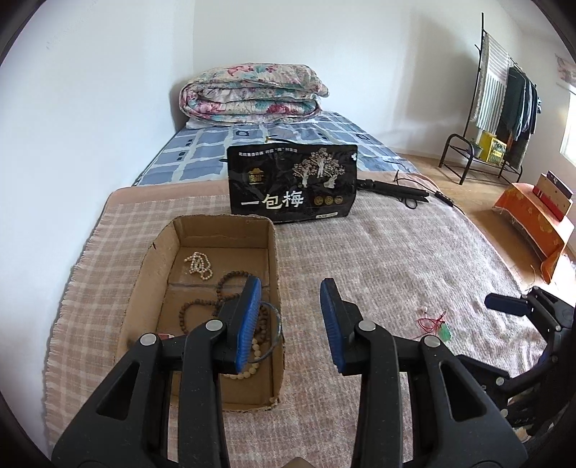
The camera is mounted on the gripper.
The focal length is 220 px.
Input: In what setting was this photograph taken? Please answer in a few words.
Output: A bedroom, over a bed
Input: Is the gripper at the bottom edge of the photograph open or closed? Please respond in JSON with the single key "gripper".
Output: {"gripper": "open"}
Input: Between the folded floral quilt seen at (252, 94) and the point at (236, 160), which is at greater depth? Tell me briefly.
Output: I think the folded floral quilt seen at (252, 94).
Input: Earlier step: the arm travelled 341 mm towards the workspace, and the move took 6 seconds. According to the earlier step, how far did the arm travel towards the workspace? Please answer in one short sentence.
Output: The arm travelled 341 mm.
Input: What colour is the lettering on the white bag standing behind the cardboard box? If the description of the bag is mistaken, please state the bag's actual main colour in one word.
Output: Black
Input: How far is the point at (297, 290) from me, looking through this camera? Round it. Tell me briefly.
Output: It's roughly 12 inches from the lens.
